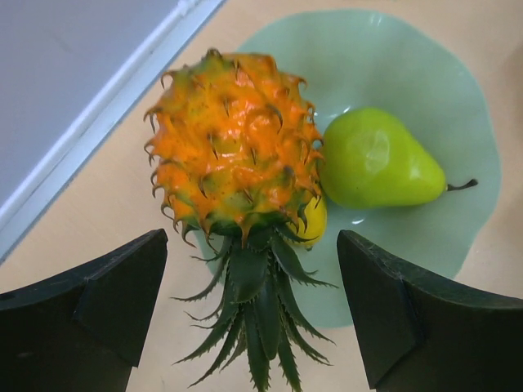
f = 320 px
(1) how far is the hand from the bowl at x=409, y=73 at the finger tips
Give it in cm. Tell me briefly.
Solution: approx 18.1cm
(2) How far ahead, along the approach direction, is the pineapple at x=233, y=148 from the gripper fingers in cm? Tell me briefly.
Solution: Roughly 3.2cm ahead of the tips.
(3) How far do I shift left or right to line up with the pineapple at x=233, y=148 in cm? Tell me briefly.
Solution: 0.8cm to the left.
